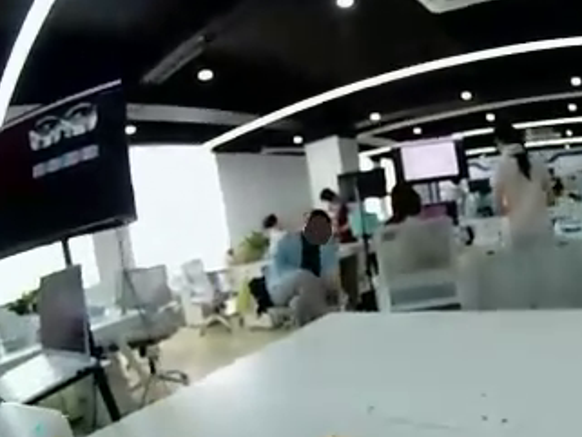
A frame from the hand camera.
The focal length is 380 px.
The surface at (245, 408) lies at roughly 0.7 meters from the camera.
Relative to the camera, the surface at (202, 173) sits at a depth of 5.8 meters.
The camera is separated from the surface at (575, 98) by 4.5 meters.
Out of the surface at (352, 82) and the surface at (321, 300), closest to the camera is the surface at (321, 300).
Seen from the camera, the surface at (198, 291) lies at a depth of 4.6 meters.
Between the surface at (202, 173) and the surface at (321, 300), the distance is 3.8 meters.
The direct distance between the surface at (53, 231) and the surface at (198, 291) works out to 3.9 meters.
